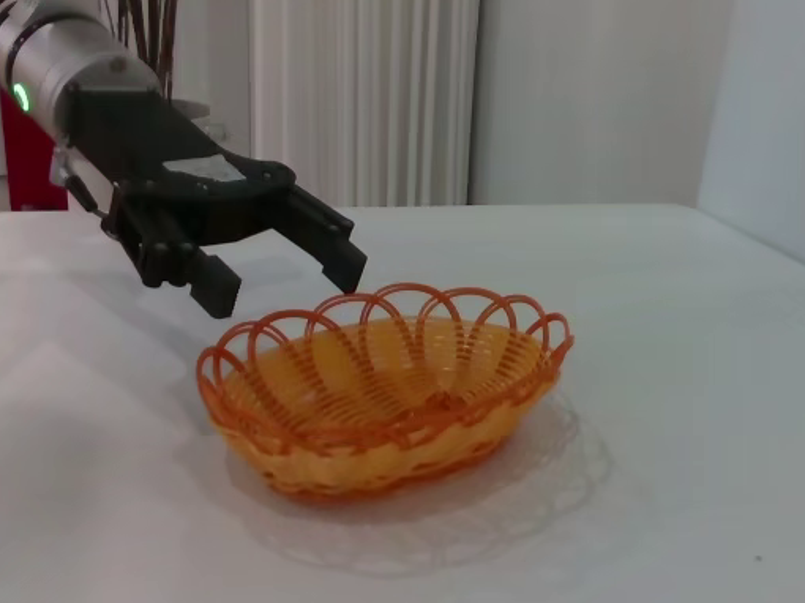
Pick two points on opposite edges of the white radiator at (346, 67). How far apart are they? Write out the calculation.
True size ≈ 37.3 cm
Edge pixels: (253, 67), (474, 67)
Size in the image = 474 − 253 = 221 px
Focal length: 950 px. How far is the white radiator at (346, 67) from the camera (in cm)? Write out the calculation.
Distance = focal length × true size ÷ size in the image = 950 × 37.3 ÷ 221 = 160.3 cm
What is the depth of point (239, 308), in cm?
53.2
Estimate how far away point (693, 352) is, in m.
0.52
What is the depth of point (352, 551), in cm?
32.8
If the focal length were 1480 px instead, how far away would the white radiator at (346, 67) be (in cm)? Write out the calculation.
Distance = focal length × true size ÷ size in the image = 1480 × 37.3 ÷ 221 = 249.8 cm
